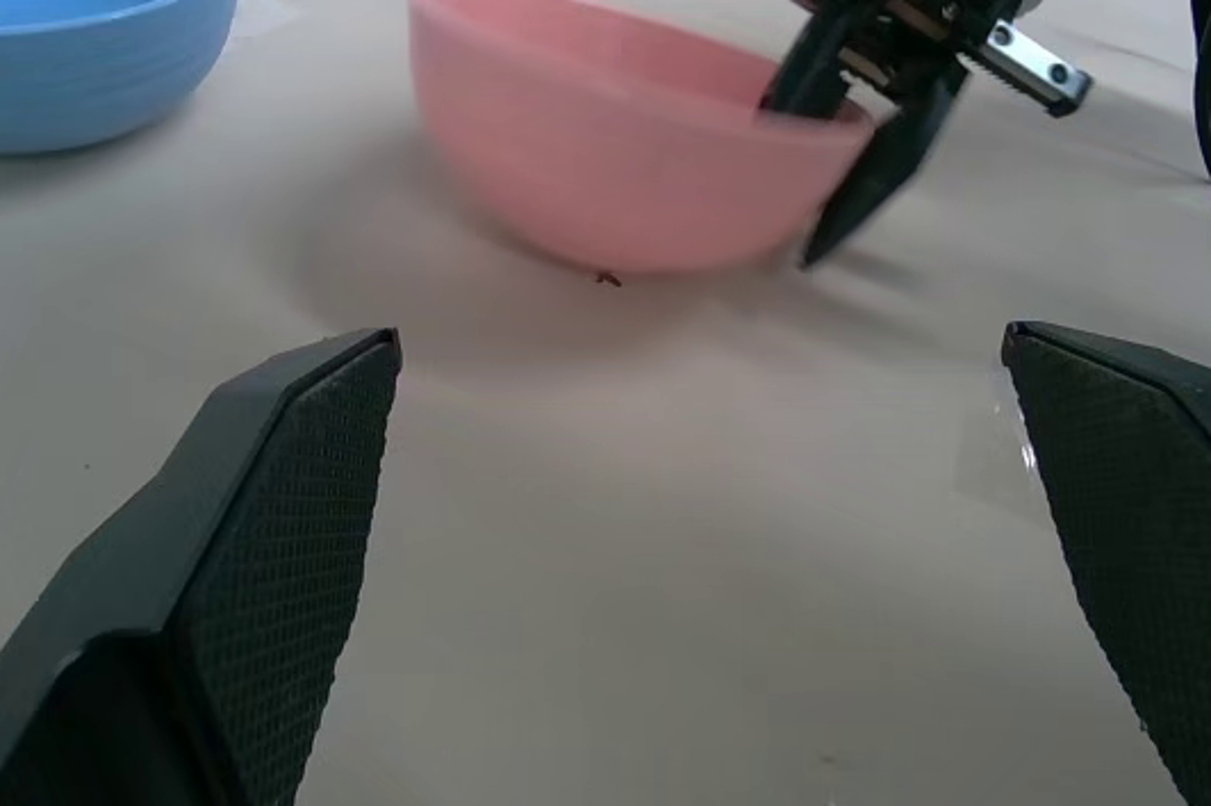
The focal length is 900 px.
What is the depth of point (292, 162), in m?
0.290
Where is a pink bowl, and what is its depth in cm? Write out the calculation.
Pixel: (604, 176)
Edge pixels: (418, 83), (821, 204)
Size in pixels = √((821 - 418)² + (204 - 83)²) = 421 px
Physical size ≈ 11.3 cm
Distance = focal length × physical size / size in pixels = 900 × 11.3 / 421 = 24.2 cm
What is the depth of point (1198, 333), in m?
0.282
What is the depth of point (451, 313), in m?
0.245
